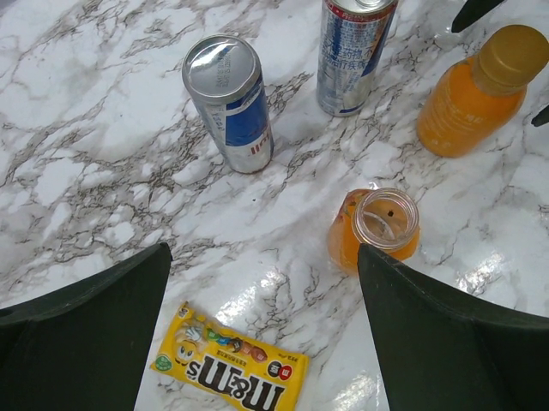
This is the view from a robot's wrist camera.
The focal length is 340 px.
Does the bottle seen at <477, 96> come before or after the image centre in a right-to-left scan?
before
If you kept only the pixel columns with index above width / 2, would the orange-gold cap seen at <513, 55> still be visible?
yes
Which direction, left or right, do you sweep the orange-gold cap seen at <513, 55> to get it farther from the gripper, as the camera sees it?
right
